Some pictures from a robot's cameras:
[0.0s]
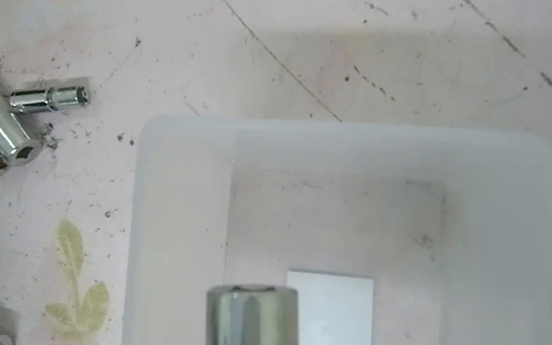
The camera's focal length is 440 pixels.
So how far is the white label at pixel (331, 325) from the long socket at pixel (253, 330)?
11.2cm
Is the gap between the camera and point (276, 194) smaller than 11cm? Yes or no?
No
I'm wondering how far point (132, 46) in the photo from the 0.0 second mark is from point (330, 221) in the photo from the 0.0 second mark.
12.0cm
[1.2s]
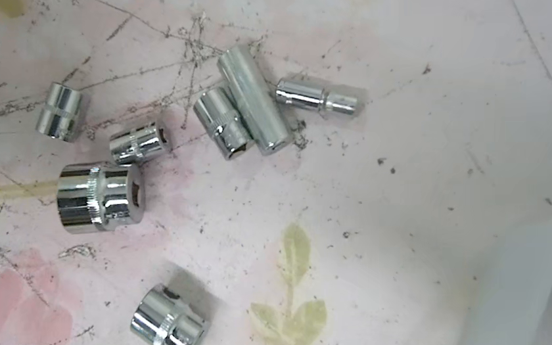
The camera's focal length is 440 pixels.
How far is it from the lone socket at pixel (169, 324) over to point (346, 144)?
11.0cm
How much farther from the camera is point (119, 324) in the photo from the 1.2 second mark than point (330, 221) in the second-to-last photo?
3.2cm
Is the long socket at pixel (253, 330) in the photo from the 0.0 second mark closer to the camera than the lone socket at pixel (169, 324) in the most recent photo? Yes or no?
Yes
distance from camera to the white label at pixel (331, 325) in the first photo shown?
18.6cm
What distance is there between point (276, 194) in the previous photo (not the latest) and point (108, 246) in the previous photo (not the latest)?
8.5cm
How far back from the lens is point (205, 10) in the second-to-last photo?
20.2cm
